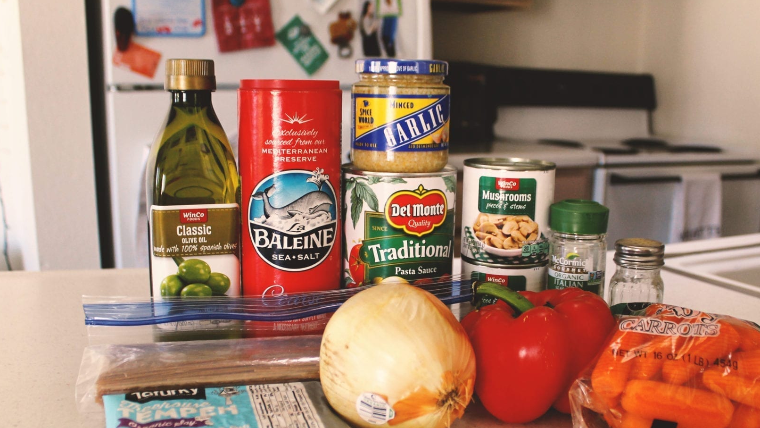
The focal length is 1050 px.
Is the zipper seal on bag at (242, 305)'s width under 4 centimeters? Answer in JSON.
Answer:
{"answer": true}
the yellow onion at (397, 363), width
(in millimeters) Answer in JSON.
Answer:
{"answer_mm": 101}
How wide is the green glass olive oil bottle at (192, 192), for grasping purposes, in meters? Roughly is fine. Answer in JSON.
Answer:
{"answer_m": 0.07}
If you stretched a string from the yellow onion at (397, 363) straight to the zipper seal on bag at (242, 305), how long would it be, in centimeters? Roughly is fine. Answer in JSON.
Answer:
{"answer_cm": 15}
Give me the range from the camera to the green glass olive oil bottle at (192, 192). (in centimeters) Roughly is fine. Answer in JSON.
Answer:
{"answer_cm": 76}
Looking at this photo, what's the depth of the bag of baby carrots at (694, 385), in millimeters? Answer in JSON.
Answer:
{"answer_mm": 645}
